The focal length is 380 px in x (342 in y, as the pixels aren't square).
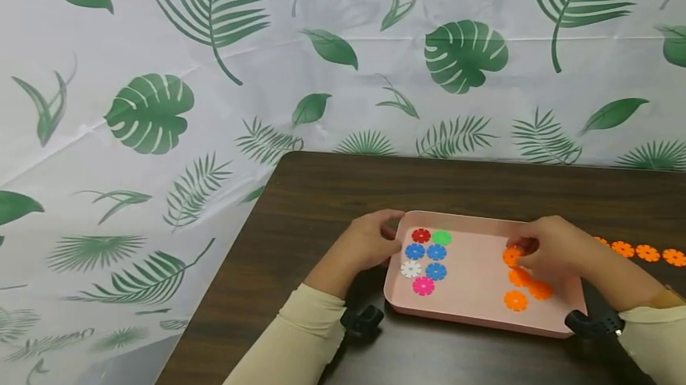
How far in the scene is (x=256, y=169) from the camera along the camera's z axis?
83.9 centimetres

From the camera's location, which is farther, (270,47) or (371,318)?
(270,47)

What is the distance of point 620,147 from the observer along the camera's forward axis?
0.71 meters

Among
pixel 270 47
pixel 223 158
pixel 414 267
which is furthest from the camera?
pixel 223 158

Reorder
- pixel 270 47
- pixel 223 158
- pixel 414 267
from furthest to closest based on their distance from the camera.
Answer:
1. pixel 223 158
2. pixel 270 47
3. pixel 414 267

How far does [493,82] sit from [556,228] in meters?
0.33

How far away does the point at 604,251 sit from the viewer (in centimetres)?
46.6

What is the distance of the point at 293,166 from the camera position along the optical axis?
836 mm

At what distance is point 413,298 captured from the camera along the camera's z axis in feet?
1.88

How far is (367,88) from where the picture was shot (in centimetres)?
74.6

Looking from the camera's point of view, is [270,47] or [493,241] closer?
[493,241]

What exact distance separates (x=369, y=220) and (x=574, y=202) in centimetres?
40.1

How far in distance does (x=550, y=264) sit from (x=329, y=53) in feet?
1.80

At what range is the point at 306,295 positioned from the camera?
0.49 m

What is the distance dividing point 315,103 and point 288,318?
1.569 feet

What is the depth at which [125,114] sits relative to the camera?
0.57 meters

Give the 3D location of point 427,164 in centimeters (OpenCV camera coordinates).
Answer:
(18.6, -6.7, 82.1)

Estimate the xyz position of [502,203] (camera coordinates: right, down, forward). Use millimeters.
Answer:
(298, 24, 692)

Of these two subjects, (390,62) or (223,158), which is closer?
(390,62)

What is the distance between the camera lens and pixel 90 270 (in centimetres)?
76.1

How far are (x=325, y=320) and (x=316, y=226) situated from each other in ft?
0.77

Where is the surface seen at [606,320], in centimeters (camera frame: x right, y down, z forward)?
(31.0, 16.8, 42.9)

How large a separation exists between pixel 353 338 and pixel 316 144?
47.6 cm
